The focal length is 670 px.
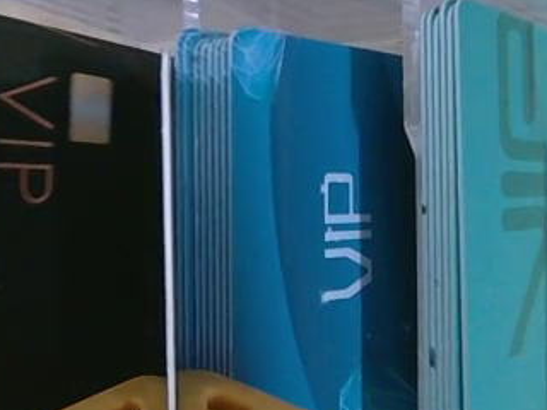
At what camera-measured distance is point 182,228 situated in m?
0.098

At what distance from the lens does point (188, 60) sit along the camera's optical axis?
0.320ft

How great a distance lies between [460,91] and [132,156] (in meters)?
0.051

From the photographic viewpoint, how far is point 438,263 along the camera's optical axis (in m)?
0.103

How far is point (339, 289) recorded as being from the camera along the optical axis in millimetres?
109

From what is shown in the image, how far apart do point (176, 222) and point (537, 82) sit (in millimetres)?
67

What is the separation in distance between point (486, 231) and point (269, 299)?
1.36 inches

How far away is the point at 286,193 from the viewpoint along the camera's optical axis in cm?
10.2

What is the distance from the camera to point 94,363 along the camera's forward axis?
10.0 cm

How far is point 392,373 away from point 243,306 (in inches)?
1.19

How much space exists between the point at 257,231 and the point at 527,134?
0.050 m

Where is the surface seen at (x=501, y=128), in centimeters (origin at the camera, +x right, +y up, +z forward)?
(3.5, 1.2, 11.1)

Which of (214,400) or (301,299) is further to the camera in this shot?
(301,299)

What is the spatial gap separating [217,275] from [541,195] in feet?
0.193

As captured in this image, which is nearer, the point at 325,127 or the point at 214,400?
the point at 214,400

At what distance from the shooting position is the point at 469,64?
10.4 cm

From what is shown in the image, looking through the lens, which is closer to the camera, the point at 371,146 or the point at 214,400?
the point at 214,400

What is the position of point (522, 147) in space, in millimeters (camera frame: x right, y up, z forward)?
(40, 10, 116)

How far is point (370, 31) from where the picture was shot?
158 millimetres

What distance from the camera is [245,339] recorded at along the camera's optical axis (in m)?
0.100

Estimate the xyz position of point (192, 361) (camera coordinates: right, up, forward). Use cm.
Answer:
(-1.2, -2.3, 9.8)
